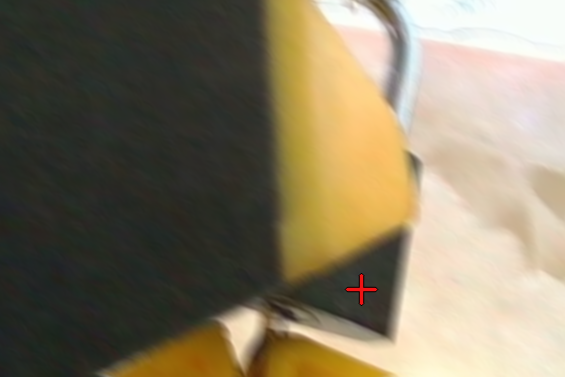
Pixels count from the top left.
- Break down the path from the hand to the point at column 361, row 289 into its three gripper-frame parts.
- Right by 0.6 inches, up by 0.4 inches, forward by 0.1 inches
